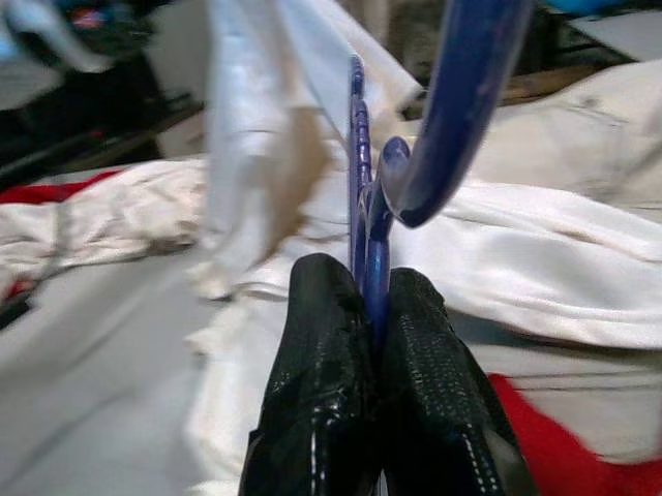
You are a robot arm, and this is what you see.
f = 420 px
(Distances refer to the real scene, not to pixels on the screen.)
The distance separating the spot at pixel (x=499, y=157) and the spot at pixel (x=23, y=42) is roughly 317 millimetres.
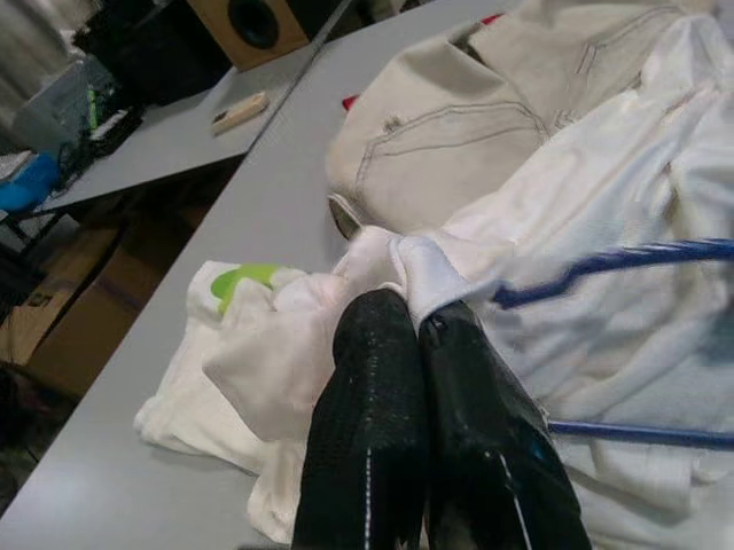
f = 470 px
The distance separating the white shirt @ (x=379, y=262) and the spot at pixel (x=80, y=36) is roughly 1336 millimetres.
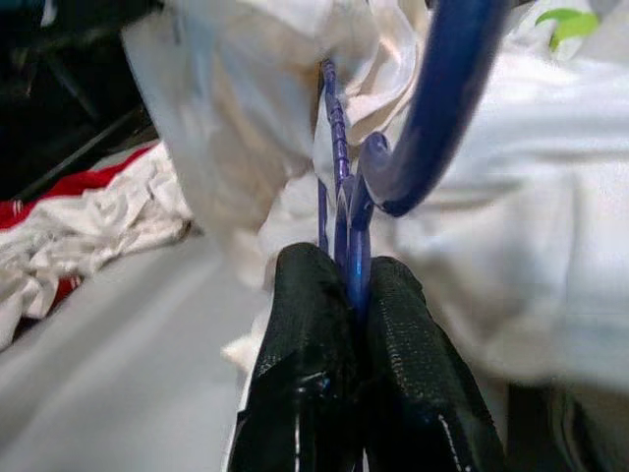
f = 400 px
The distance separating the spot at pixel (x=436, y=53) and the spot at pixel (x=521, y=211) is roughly 61 millimetres.
